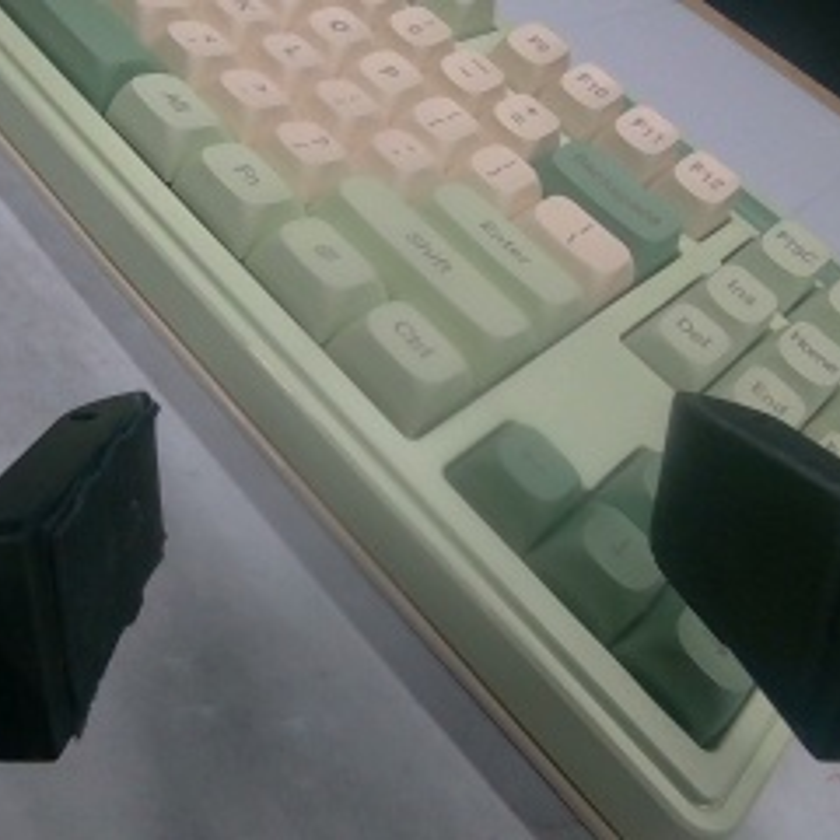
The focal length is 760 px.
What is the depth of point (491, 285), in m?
0.15
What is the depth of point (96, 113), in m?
0.15
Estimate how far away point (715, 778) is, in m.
0.11
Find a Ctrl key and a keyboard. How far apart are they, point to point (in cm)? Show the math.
Ctrl key: at (393, 351), depth ≈ 12.8 cm
Keyboard: at (439, 253), depth ≈ 14.6 cm
Difference across the image ≈ 2.3 cm
Depth difference = 14.6 − 12.8 = 1.8 cm
Straight-line distance = √(difference across the image² + depth difference²) = √(2.3² + 1.8²) = 2.9 cm
